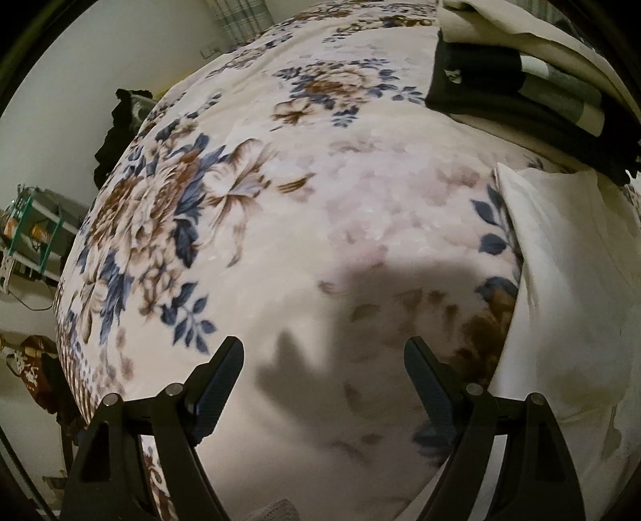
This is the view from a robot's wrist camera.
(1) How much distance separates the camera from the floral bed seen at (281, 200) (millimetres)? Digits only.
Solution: 198
